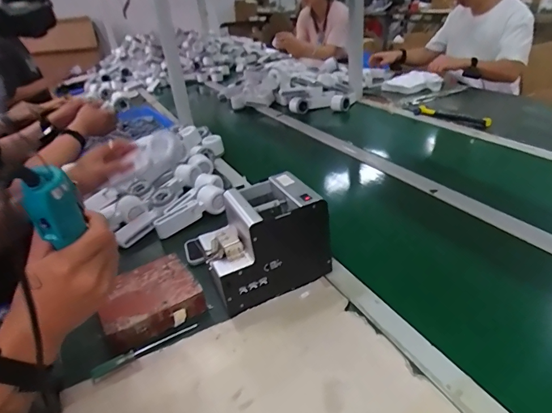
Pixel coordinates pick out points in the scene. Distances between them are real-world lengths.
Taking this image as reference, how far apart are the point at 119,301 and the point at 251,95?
3.611 ft

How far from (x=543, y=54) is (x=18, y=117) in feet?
8.588

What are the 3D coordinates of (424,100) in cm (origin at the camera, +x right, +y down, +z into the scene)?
(51.9, -37.1, 137.6)

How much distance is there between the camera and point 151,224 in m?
0.802

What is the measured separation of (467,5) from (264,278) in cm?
148.5

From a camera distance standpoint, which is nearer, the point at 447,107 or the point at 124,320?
the point at 124,320

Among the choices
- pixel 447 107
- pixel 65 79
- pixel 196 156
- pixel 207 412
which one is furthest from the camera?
pixel 65 79

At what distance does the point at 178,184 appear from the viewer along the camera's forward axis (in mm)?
923

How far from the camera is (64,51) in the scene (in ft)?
6.577

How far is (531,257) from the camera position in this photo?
747mm

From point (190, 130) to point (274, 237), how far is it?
63.5 cm

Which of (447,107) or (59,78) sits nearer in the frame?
(447,107)

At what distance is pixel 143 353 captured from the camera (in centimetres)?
54.4

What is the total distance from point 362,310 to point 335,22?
184.9 cm

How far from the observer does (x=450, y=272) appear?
2.733 ft

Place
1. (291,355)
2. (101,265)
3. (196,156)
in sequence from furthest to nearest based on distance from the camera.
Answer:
1. (196,156)
2. (291,355)
3. (101,265)

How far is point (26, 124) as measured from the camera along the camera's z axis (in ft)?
4.109

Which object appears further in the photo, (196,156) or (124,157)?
(196,156)

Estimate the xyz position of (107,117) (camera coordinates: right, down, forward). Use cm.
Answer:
(-51.5, -27.1, 120.3)

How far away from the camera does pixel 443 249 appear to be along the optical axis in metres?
0.858

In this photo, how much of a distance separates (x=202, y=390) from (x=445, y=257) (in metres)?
0.593

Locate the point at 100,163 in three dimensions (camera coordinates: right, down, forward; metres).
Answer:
(-0.314, -0.077, 0.702)

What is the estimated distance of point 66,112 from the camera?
45.73 inches
